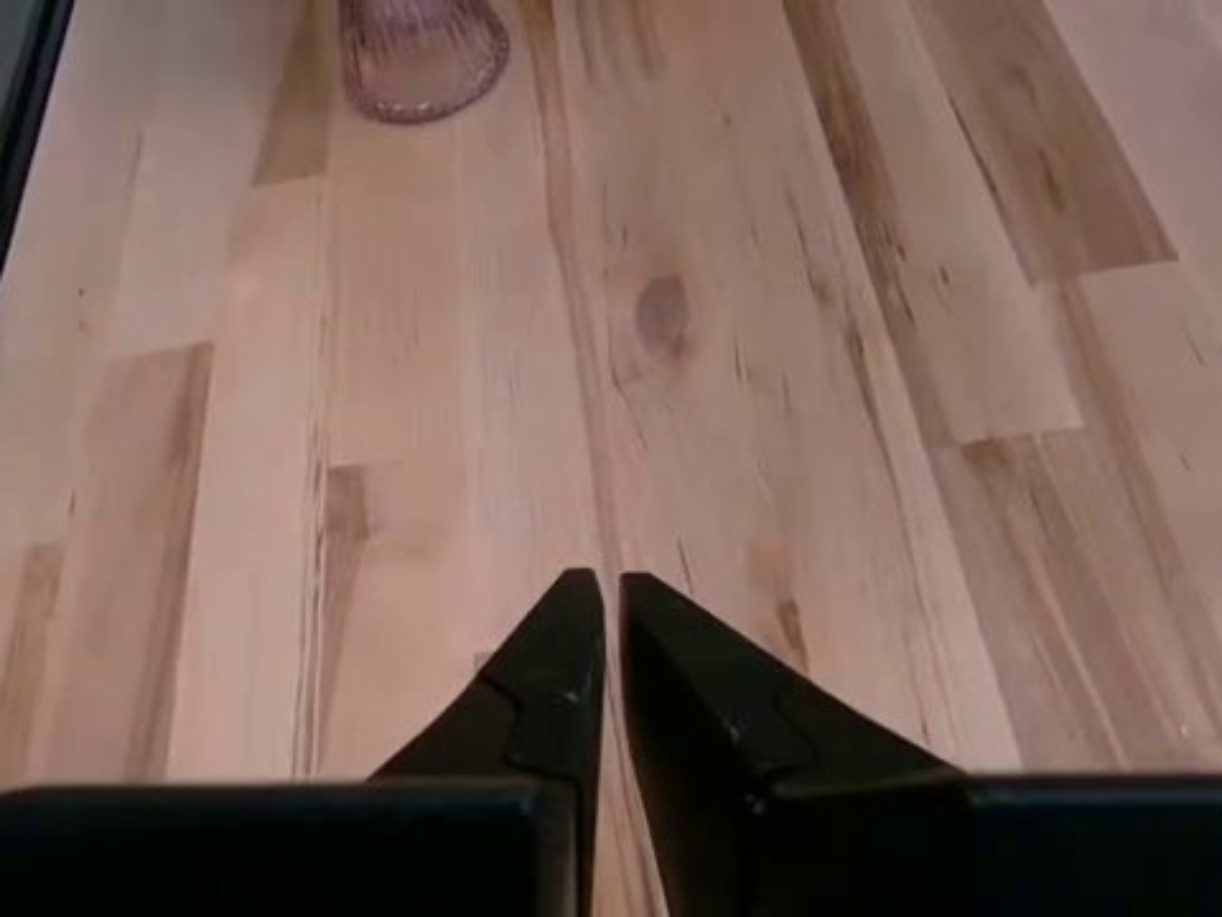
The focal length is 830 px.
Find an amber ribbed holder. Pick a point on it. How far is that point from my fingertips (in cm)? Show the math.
Where the fingertips would meet: pixel (626, 606), depth ≈ 10.9 cm
Amber ribbed holder: pixel (421, 47), depth ≈ 30.7 cm
Ahead = object depth - fingertip depth = 30.7 - 10.9 = 19.8 cm
Right of the fingertips ≈ -5.7 cm
Down from the fingertips ≈ -17.4 cm
Total distance = sqrt(ahead^2 + right^2 + down^2) = sqrt(19.8^2 + (-5.7)^2 + (-17.4)^2) = 27.0 cm
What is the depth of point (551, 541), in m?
0.241
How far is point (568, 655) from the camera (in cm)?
7.9
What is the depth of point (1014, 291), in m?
0.251
